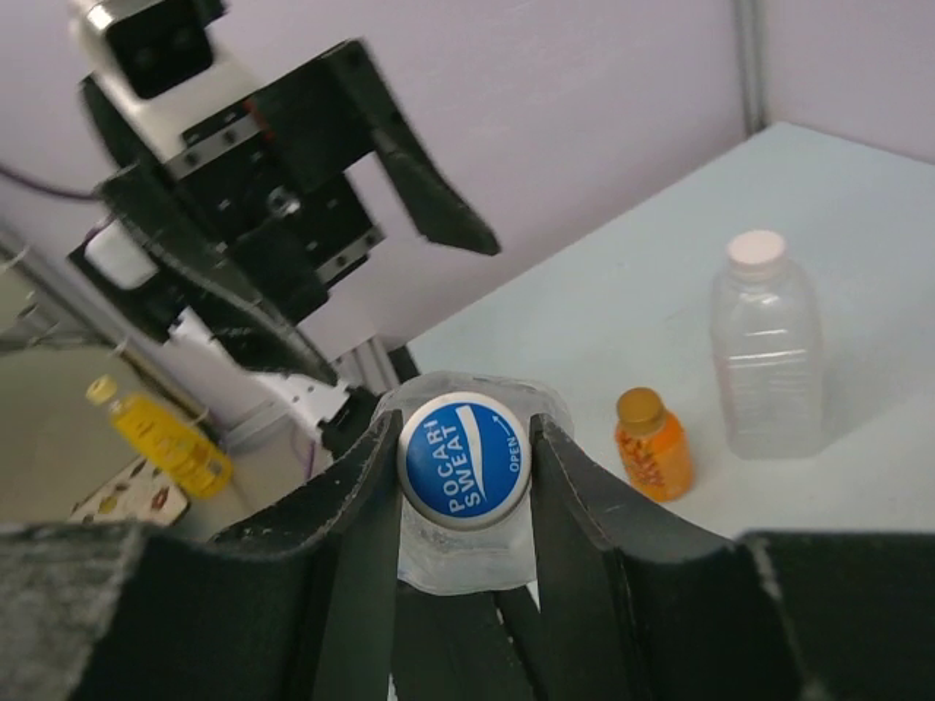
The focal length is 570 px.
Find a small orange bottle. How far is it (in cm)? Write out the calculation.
Position in the image: (650, 434)
Endpoints: (620, 453), (684, 435)
Apparent size = sqrt((684 - 620)**2 + (453 - 435)**2) = 66 px
True size ~ 5.9 cm
Depth = focal length * true size / apparent size = 570 * 5.9 / 66 = 51.0 cm
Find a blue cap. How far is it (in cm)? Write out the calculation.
Position in the image: (465, 456)
Endpoints: (398, 460), (531, 460)
Apparent size = 531 - 398 = 133 px
True size ~ 2.7 cm
Depth = focal length * true size / apparent size = 570 * 2.7 / 133 = 11.6 cm
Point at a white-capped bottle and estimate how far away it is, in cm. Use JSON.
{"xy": [764, 305], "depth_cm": 42.0}
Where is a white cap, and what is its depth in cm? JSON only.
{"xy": [757, 251], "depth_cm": 40.9}
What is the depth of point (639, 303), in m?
0.75
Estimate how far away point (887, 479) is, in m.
0.48
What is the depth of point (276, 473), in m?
0.81
